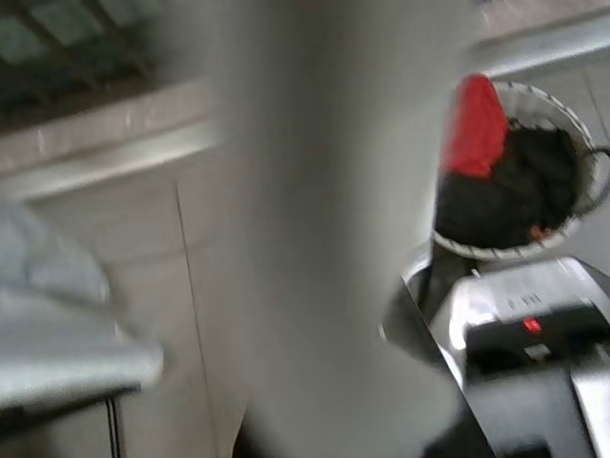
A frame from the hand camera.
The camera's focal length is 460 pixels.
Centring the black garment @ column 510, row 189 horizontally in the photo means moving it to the left.
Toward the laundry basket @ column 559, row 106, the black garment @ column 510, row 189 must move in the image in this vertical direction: up.
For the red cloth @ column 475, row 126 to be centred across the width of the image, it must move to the left.
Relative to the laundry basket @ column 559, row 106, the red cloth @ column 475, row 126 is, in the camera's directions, 163 mm to the left, 40 mm down and 0 mm back.
